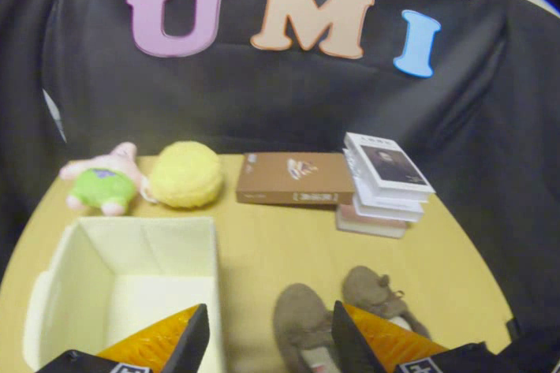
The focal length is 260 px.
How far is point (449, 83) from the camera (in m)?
0.699
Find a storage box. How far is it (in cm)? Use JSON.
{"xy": [131, 271], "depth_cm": 36.4}
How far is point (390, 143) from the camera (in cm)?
71.1
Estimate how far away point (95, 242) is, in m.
0.300
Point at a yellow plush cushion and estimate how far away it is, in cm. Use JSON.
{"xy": [188, 174], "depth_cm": 48.3}
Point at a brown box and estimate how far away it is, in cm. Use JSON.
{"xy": [285, 178], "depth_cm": 57.5}
